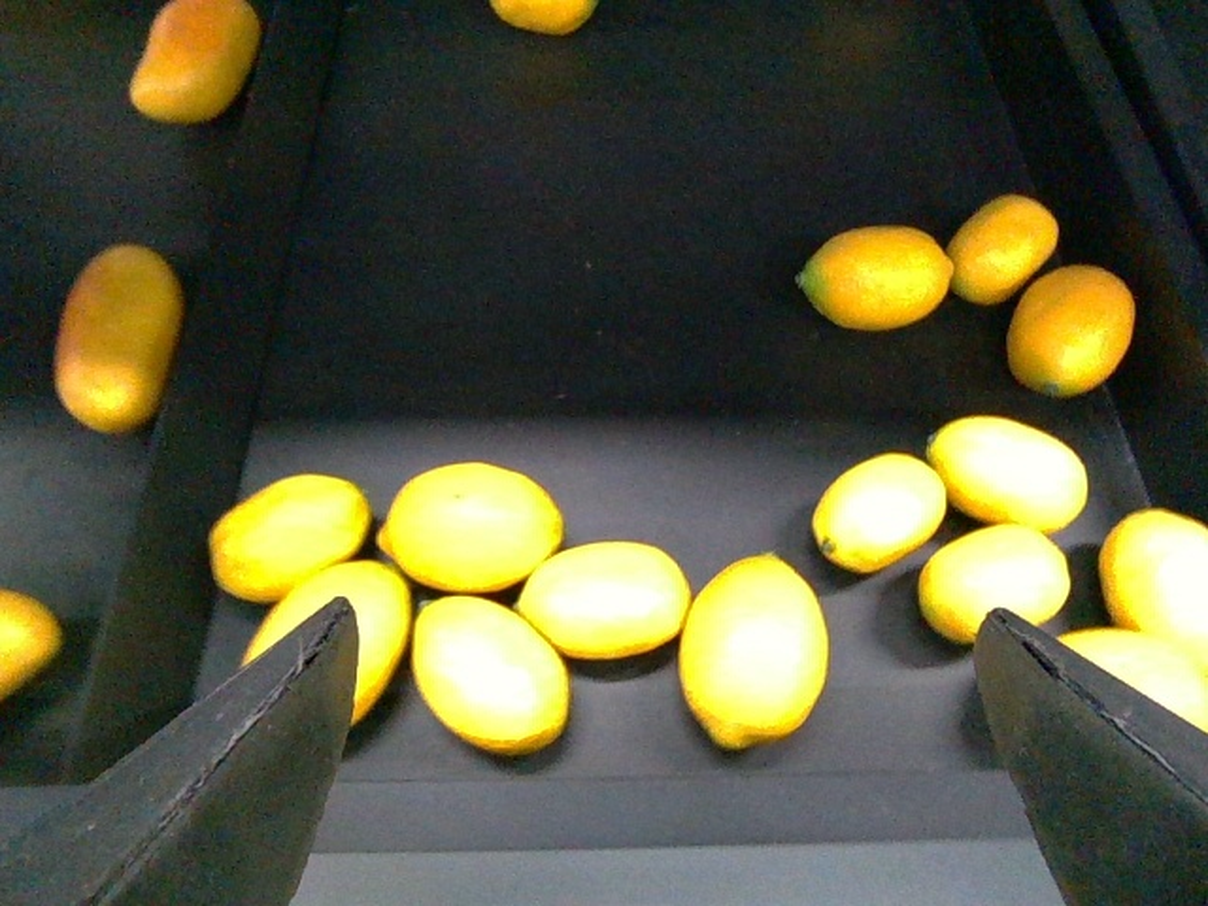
Input: Determine whether the lemon is narrower than 1 inch. Write 1 for yes and 0 for no.
Output: 0
